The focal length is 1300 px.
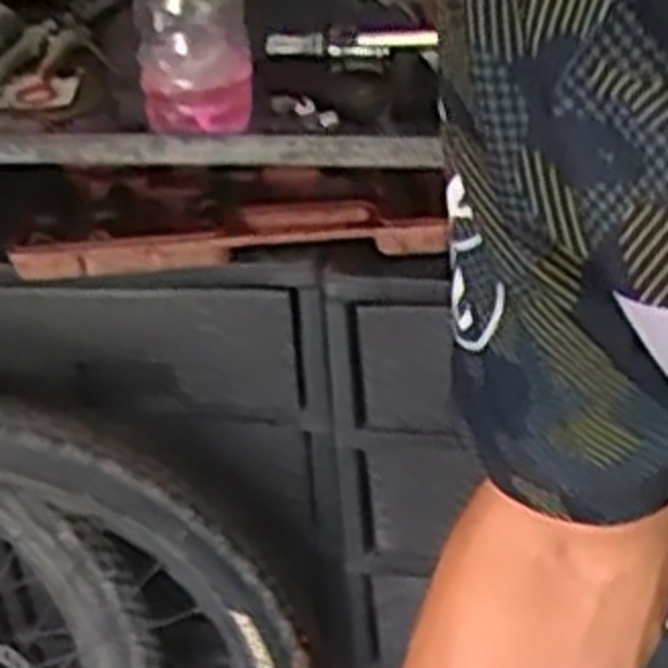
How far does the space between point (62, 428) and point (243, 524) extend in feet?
0.578

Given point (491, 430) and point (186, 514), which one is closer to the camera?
point (491, 430)

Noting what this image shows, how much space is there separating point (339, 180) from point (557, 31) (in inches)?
33.05

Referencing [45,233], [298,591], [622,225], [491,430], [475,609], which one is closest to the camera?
[622,225]

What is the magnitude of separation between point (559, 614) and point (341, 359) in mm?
610

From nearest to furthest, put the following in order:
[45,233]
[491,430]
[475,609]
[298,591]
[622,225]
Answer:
[622,225]
[491,430]
[475,609]
[45,233]
[298,591]

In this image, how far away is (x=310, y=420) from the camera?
1141 mm

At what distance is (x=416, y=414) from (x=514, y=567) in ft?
2.126

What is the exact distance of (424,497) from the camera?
3.816 feet

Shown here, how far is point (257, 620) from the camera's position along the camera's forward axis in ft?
3.758

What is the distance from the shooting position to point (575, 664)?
1.564 ft

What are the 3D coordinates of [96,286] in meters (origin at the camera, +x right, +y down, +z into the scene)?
(-0.196, -0.039, 1.078)

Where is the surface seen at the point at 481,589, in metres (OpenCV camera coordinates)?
(0.055, 0.095, 0.480)

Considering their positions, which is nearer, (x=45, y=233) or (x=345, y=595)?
(x=45, y=233)

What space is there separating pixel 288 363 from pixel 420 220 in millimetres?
176

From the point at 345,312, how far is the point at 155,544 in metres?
0.275

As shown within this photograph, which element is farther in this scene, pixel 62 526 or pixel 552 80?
pixel 62 526

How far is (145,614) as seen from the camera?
1.175m

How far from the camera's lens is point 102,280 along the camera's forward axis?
3.492 feet

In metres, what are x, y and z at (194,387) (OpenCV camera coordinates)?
(-0.121, 0.047, 1.128)

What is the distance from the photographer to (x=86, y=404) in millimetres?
1144

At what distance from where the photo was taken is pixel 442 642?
0.489m

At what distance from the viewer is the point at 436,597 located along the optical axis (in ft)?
1.621
